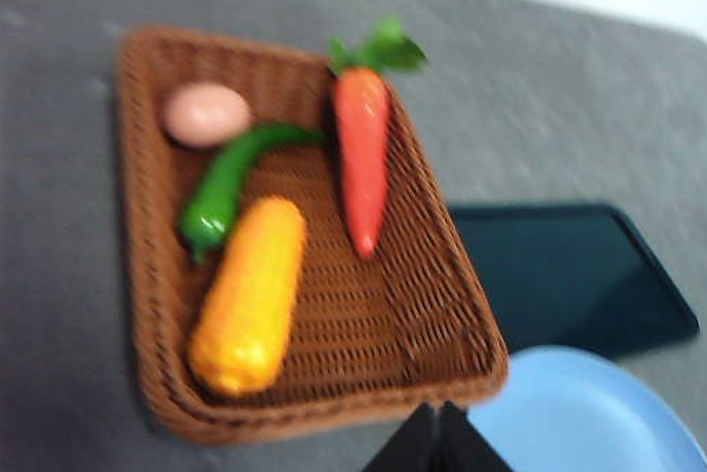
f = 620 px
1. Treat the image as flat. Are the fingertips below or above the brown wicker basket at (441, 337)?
Below
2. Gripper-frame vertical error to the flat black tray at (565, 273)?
4.8 inches down
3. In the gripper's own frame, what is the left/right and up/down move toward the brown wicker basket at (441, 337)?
0.1 inches right, 4.3 inches down
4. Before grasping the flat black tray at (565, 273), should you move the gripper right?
Yep
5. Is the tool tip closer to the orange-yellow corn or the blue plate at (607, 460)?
The orange-yellow corn
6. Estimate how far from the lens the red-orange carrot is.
17.5 inches
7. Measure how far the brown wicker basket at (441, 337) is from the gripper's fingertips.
10.7 inches
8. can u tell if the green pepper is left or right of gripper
Left
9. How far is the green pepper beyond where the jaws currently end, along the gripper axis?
11.0 inches
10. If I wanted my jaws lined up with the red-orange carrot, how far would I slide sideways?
2.1 inches left
